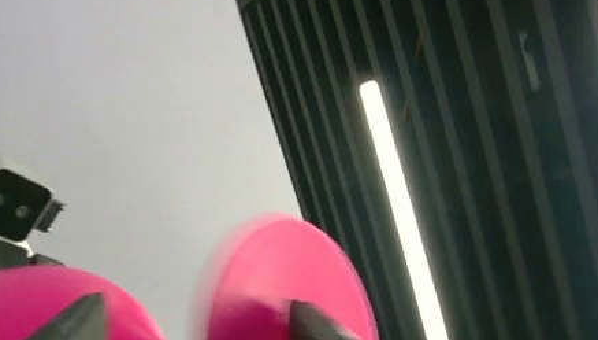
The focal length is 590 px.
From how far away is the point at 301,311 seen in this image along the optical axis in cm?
12.9

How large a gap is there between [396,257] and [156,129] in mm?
1967

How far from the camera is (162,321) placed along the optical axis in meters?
0.825

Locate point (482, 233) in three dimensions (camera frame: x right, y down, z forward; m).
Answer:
(0.633, 0.231, 2.200)

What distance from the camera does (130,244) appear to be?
814 millimetres

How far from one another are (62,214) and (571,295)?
5.557 feet

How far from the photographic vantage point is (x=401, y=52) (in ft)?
7.401

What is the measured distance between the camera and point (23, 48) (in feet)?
2.529

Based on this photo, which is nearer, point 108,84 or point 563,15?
point 108,84

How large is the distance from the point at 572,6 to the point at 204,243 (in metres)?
1.354

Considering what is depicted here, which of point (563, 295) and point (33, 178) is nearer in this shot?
point (33, 178)

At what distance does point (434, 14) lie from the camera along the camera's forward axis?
2101 mm

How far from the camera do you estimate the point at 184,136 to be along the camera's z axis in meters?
0.871

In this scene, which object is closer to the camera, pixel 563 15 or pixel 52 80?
pixel 52 80

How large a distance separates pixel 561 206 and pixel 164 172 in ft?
4.845

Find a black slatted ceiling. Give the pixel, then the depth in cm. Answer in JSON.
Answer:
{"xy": [513, 108], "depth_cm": 197.7}

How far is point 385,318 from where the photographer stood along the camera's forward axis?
286.6 cm

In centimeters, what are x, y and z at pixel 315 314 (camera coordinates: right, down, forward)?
(0.3, 3.1, 12.7)
